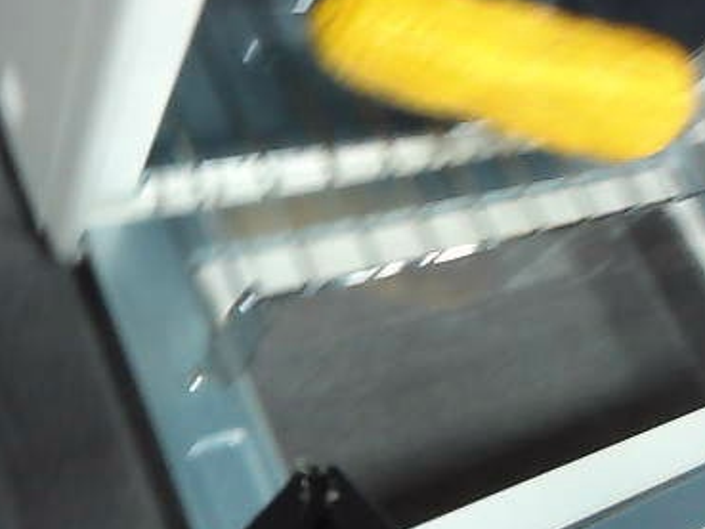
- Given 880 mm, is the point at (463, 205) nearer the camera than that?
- Yes
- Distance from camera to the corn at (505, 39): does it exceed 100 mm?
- Yes
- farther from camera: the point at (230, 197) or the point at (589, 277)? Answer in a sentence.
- Between the point at (230, 197) and the point at (589, 277), the greater distance from the camera belongs to the point at (589, 277).
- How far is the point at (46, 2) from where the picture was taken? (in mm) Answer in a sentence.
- In this image, the depth of the point at (46, 2) is roughly 212 mm.
